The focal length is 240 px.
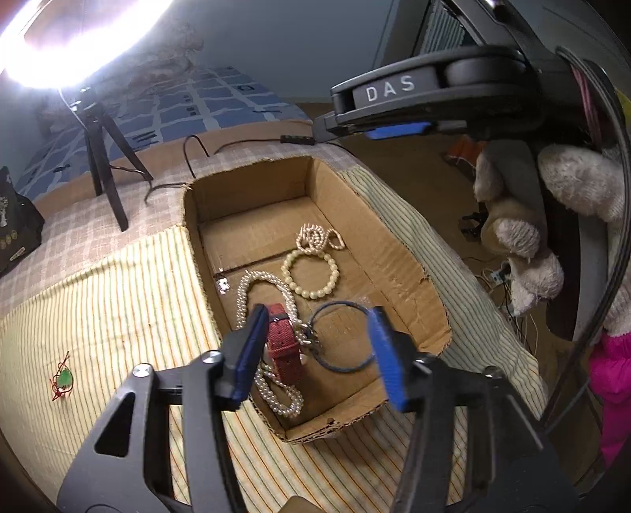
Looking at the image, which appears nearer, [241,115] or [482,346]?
[482,346]

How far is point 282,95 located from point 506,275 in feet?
5.520

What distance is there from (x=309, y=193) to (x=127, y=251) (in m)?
0.247

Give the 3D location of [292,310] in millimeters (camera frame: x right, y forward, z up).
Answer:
(-22, 217, -56)

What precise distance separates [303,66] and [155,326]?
1.756 m

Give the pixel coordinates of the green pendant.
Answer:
[64, 378]

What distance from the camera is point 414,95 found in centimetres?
6.6

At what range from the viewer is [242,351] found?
3.14 inches

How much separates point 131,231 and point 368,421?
346mm

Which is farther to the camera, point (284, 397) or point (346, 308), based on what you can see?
point (346, 308)

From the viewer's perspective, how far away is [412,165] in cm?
121.1

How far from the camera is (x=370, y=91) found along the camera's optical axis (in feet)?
0.258

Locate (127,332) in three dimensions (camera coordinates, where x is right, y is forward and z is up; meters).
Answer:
(-0.185, 0.173, -0.081)

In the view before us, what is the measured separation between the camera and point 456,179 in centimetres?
123.4

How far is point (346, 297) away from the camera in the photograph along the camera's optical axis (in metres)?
0.242

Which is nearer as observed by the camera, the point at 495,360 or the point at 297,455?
the point at 297,455

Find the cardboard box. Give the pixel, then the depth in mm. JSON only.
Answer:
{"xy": [398, 253], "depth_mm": 227}

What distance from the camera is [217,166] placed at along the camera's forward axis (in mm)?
354

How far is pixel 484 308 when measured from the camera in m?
0.271
